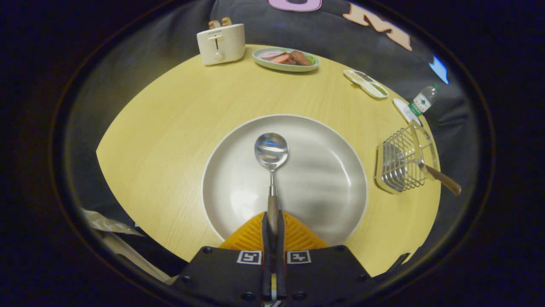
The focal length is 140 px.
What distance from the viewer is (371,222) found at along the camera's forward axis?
17.2 cm

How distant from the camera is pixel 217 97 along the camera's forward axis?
0.258 meters

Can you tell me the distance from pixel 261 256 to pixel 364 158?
24.6 cm

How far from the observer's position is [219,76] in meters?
0.294

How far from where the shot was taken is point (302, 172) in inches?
7.62

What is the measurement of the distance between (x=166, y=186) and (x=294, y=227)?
0.203m

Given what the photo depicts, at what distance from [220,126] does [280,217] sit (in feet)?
0.635

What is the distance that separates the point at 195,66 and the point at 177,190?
47.1 centimetres

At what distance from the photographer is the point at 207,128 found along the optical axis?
0.223 meters

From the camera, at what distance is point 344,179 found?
19.0 centimetres

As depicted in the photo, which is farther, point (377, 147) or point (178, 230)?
point (377, 147)

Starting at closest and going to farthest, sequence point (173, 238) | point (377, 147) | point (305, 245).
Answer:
point (305, 245)
point (173, 238)
point (377, 147)

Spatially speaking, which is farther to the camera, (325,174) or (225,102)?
(225,102)

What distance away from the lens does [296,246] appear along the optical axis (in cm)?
7.8

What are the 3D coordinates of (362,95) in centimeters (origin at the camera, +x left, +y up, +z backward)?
(-25.6, 21.4, -30.8)

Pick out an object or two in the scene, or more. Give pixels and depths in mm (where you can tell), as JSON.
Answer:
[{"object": "wire cutlery holder", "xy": [400, 166]}, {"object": "toaster", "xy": [220, 43]}, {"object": "fork", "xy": [440, 179]}, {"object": "plate", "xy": [323, 179], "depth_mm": 191}, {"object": "wooden table", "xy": [170, 128], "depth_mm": 218}, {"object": "spoon", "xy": [271, 162], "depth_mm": 187}]

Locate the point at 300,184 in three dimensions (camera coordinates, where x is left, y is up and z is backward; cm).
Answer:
(-3.5, -4.1, -18.6)

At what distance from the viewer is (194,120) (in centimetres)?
22.8
